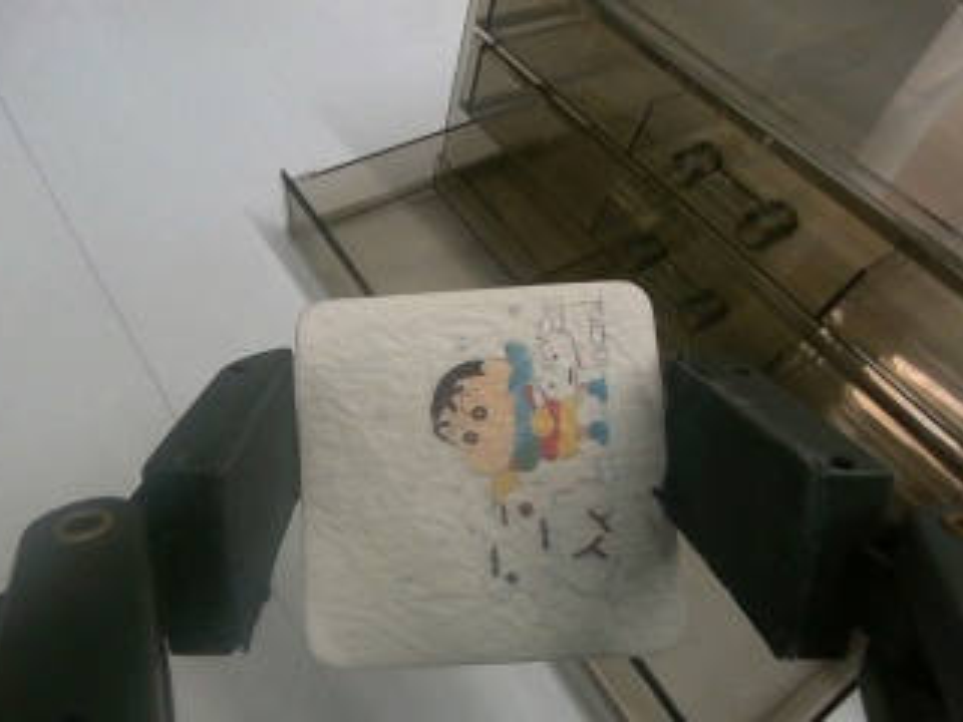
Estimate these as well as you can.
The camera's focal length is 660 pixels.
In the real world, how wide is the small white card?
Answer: 48 millimetres
